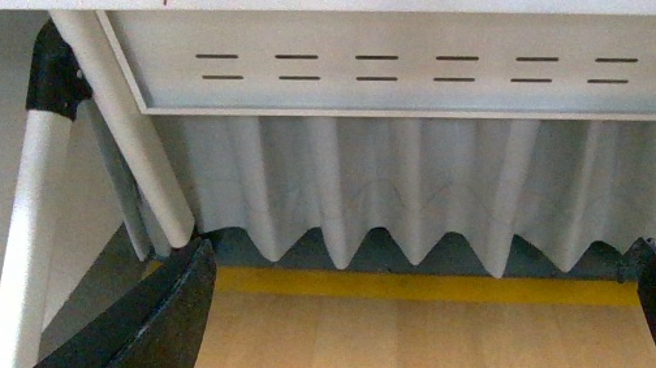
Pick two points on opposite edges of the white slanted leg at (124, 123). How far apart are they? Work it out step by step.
Real span ~ 4.2 cm
Edges: (110, 131), (144, 114)
Span in the image = sqrt((144 - 110)**2 + (131 - 114)**2) = 38 px
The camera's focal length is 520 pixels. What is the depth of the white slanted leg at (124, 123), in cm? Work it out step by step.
Distance from the camera = focal length * real span / span in the image = 520 * 4.2 / 38 = 57.5 cm
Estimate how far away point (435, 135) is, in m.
0.722
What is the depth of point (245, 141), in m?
0.698
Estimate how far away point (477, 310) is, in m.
0.777
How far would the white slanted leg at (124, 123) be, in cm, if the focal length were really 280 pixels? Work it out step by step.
Distance from the camera = focal length * real span / span in the image = 280 * 4.2 / 38 = 30.9 cm
